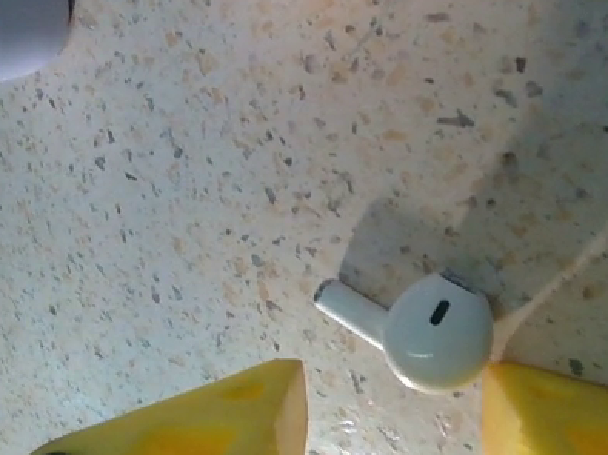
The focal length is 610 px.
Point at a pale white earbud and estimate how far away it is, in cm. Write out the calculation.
Pixel: (433, 337)
Edges: (382, 349), (449, 274)
Apparent size = sqrt((449 - 382)^2 + (349 - 274)^2) = 101 px
Real size: about 1.5 cm
Depth = focal length * real size / apparent size = 610 * 1.5 / 101 = 9.1 cm
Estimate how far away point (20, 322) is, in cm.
20.3
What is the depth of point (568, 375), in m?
0.082
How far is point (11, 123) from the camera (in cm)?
16.4
